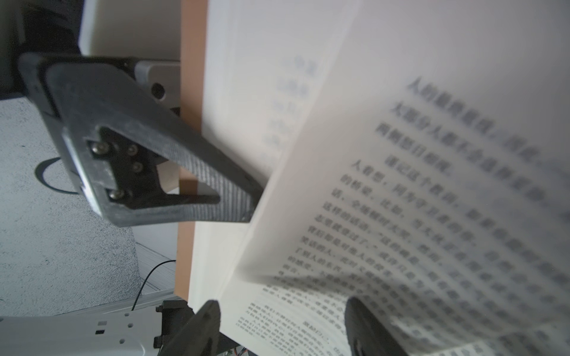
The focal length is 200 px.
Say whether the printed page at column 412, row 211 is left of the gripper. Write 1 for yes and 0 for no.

0

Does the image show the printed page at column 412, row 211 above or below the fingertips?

above

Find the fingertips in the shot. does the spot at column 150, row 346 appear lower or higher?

lower

